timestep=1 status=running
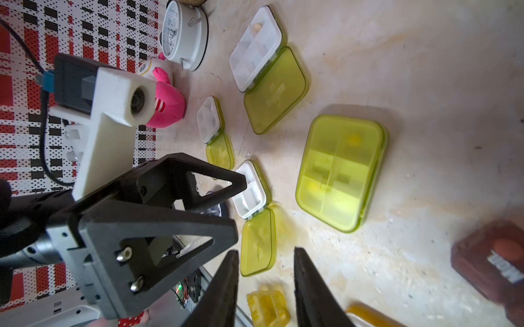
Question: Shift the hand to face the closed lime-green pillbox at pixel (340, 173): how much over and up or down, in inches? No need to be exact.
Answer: 3 inches right; 0 inches up.

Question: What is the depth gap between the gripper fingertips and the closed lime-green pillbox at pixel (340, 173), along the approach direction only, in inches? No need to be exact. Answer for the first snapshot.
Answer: 3 inches.

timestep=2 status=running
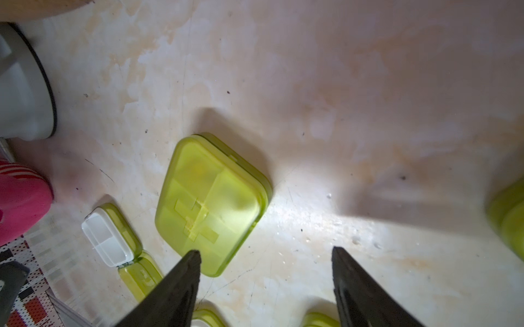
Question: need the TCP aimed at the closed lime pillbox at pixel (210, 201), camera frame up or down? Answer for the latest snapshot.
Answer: Up.

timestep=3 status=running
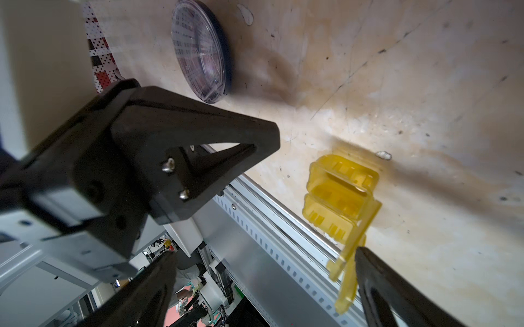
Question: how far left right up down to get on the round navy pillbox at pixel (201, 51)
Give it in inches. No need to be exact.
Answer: 2 inches left; 4 inches up.

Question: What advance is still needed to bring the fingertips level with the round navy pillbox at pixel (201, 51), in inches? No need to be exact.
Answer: 4 inches.

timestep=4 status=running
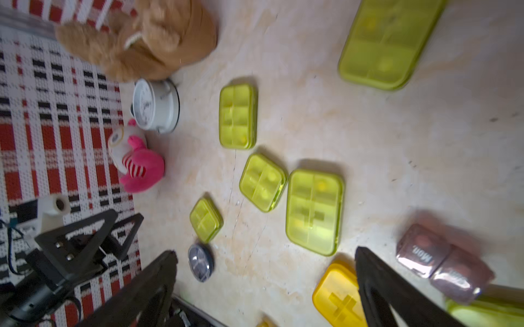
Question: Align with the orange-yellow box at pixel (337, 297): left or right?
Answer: Right.

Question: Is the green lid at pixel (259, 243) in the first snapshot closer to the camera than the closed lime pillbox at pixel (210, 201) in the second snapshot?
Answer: No.

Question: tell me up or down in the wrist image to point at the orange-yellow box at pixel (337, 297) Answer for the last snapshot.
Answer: Down.

